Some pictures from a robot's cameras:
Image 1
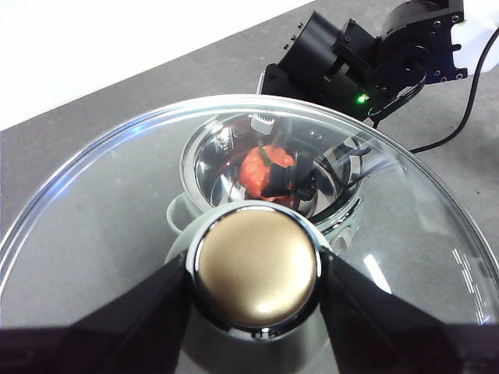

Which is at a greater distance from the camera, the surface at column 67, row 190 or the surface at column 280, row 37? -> That would be the surface at column 280, row 37.
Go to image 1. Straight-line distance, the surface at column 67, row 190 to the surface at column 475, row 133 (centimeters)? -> roughly 68.9 centimeters
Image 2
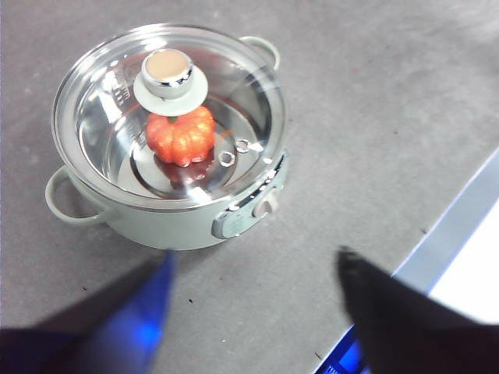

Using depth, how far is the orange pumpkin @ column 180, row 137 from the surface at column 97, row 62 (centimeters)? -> Around 11.9 centimeters, point to point.
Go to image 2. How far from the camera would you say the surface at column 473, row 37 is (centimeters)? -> 67.0 centimeters or so.
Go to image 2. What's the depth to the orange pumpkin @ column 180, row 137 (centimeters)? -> Roughly 40.1 centimeters.
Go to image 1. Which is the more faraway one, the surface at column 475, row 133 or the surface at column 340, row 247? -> The surface at column 475, row 133 is the farther one.
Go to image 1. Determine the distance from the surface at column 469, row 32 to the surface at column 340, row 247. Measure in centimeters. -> Approximately 21.4 centimeters.
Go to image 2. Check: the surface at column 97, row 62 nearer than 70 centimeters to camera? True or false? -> true
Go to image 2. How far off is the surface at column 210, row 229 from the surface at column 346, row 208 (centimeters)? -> 21.0 centimeters
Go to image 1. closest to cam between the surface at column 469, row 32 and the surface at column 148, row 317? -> Closer: the surface at column 148, row 317
